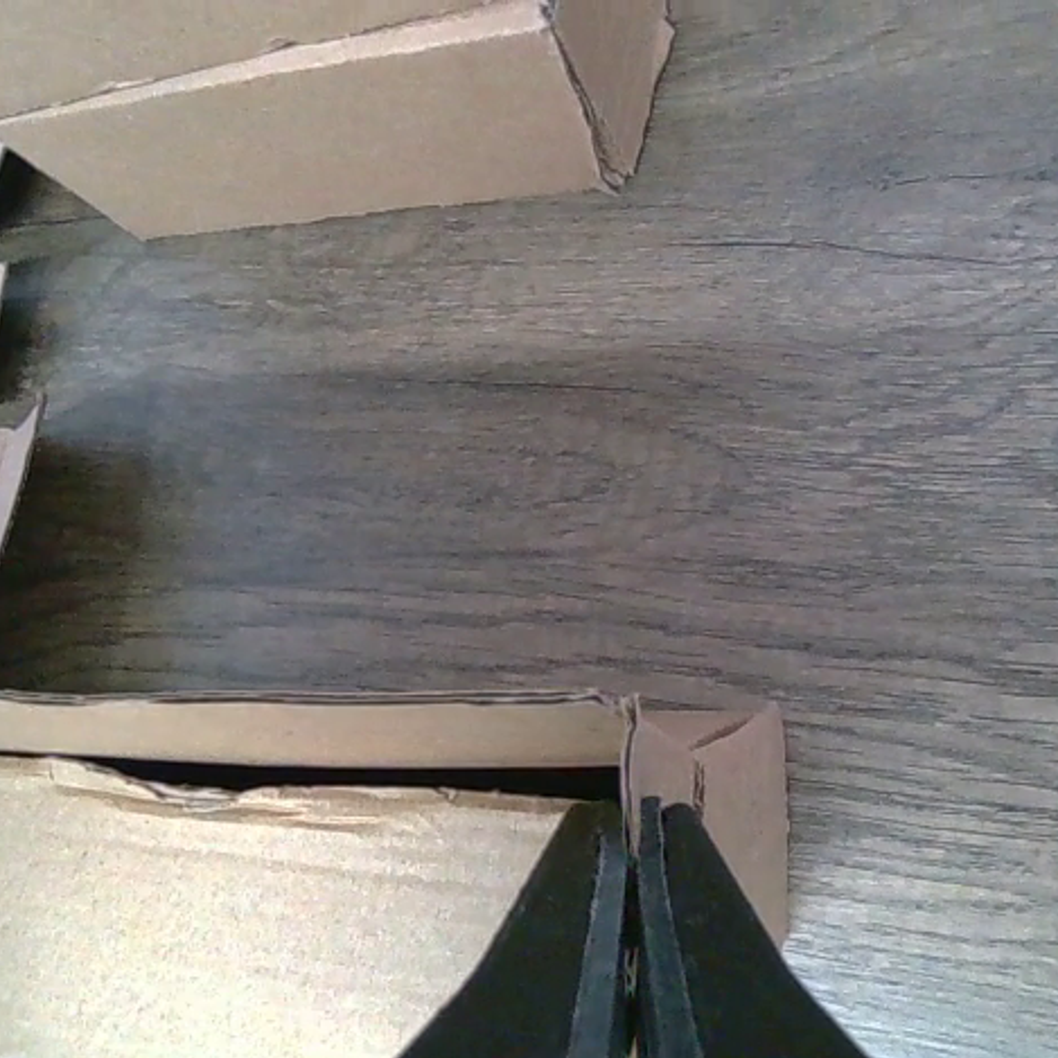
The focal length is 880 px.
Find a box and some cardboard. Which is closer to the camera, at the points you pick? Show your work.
Box: pixel (104, 923), depth: about 13.6 cm
Cardboard: pixel (510, 100), depth: about 22.6 cm
Comparison: 13.6 < 22.6
Closer: box
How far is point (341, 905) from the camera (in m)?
0.12
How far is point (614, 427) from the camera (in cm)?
23.9
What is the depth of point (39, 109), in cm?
24.8
